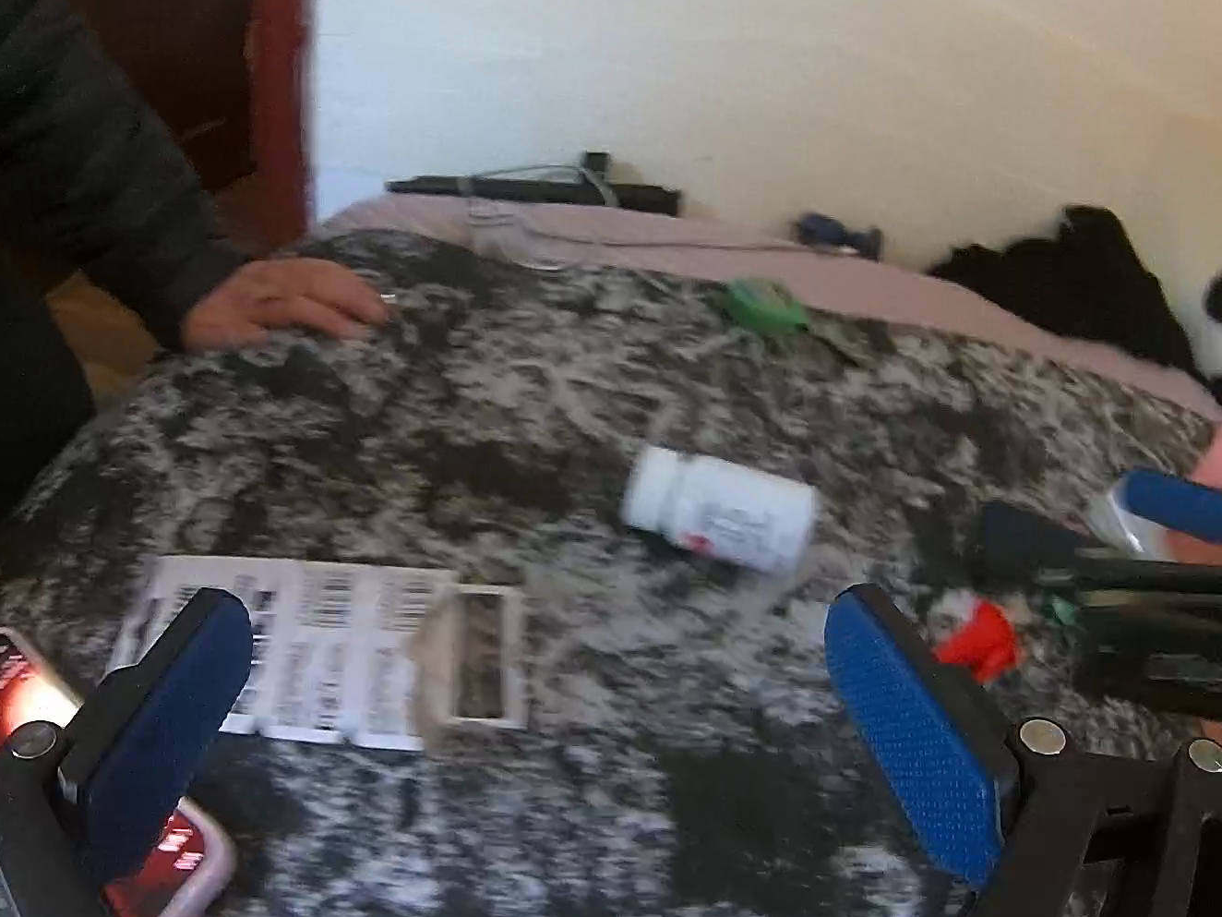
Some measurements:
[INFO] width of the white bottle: 43 mm.
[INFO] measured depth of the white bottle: 265 mm.
